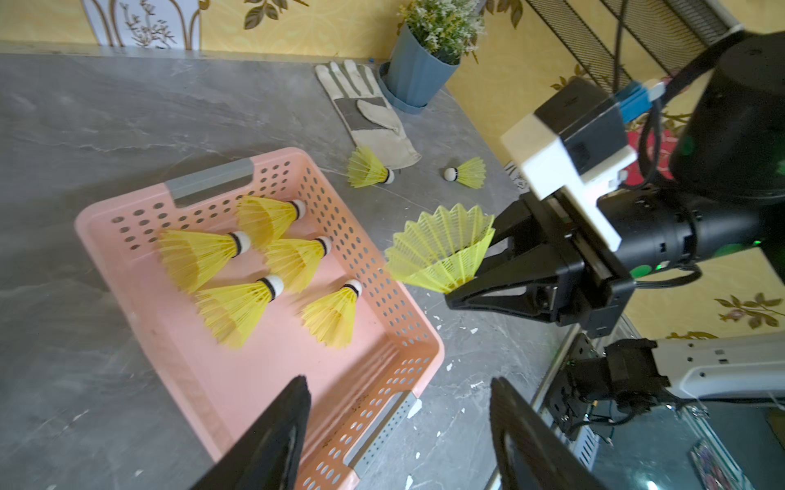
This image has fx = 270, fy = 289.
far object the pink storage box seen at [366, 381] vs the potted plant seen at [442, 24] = the potted plant
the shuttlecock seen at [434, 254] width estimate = 5.6 centimeters
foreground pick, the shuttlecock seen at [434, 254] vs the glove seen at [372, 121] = the shuttlecock
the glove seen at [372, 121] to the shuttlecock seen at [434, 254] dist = 43.3 centimeters
